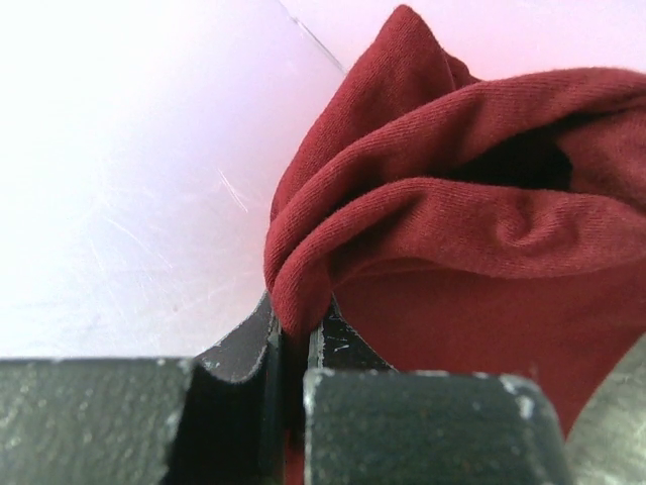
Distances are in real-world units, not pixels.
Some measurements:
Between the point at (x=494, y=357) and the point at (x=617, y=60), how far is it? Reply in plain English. Just about 0.165 m.
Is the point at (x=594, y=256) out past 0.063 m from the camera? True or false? true
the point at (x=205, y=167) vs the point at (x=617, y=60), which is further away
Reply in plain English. The point at (x=205, y=167) is further.
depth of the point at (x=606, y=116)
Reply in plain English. About 0.123 m.
